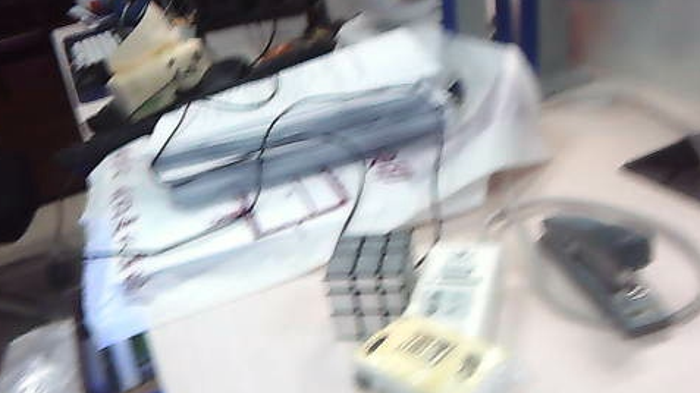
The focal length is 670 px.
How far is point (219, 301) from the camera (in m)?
0.580
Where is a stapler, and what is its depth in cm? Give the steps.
Position in the image: (602, 255)
Edges: (569, 216), (670, 322)
Size in pixels = √((670 - 569)² + (322 - 216)²) = 146 px
True size ≈ 10.3 cm
Depth = focal length × true size / size in pixels = 670 × 10.3 / 146 = 47.3 cm
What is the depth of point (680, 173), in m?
0.595
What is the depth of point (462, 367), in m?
0.359
